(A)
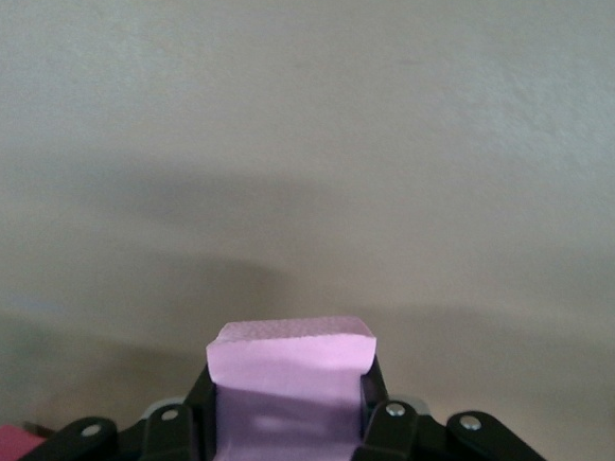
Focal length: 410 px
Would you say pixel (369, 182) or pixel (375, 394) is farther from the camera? Pixel (369, 182).
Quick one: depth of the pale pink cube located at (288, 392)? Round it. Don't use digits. Five inches.
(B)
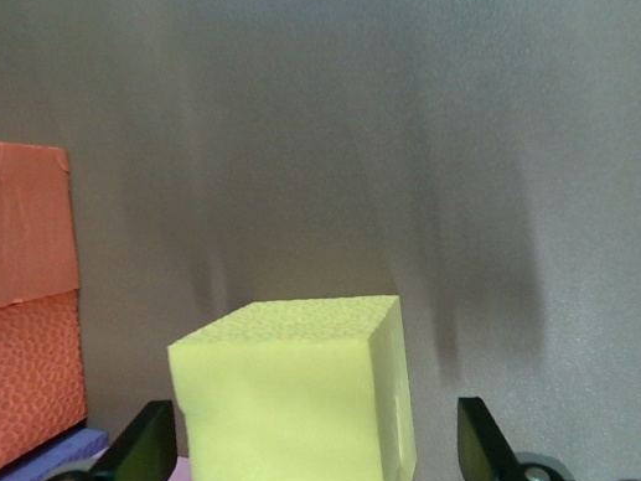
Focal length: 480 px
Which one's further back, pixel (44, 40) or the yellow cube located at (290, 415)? Pixel (44, 40).
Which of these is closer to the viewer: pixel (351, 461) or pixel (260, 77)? Pixel (351, 461).
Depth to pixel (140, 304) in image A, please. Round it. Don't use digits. Twelve inches.
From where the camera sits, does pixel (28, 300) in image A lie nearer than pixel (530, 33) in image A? No.
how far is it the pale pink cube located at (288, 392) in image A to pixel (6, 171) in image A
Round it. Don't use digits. Eleven inches.
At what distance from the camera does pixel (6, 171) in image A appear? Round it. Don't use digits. Twelve inches.
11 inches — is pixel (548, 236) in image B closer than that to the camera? Yes.
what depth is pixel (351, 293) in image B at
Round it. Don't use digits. Seven inches.
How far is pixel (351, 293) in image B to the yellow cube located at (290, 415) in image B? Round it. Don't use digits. Three inches.
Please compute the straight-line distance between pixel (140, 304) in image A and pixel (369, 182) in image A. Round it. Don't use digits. Seven inches.
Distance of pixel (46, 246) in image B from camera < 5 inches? No.
